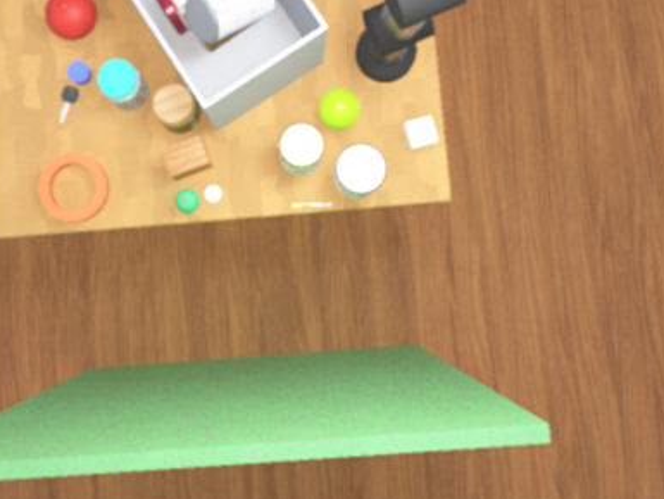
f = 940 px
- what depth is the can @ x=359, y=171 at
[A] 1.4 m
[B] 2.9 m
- [A] 1.4 m
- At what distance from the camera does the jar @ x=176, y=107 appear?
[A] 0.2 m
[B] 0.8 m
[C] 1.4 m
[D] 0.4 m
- [C] 1.4 m
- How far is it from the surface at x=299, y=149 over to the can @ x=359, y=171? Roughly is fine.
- 0.1 m.
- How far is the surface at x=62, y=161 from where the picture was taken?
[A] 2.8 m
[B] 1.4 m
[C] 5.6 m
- [B] 1.4 m
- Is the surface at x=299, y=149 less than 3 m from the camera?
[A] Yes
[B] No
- [A] Yes
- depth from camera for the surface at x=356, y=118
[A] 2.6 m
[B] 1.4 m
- [B] 1.4 m
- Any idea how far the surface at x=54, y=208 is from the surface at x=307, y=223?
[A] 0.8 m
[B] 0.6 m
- [A] 0.8 m
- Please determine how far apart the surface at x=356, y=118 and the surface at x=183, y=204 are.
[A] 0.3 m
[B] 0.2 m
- [A] 0.3 m
